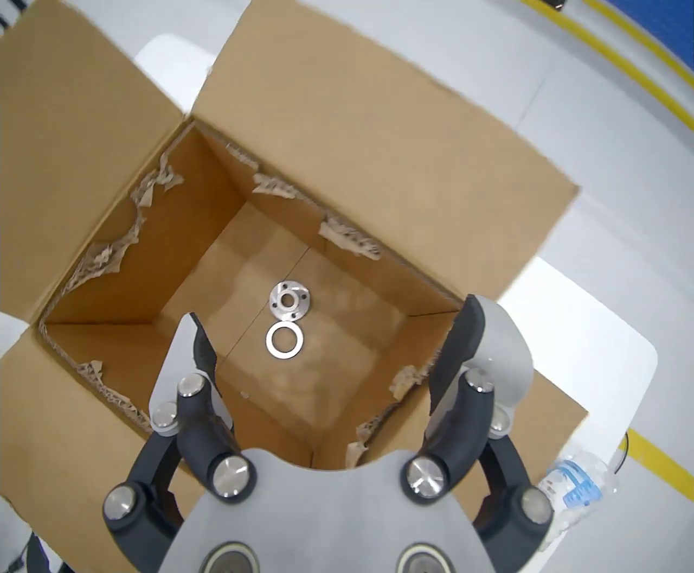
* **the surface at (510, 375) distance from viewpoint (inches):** 3
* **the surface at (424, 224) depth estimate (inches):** 8
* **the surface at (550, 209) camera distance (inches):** 8
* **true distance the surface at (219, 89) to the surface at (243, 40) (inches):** 2
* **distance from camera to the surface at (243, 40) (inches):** 8
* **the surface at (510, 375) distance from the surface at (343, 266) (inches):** 11
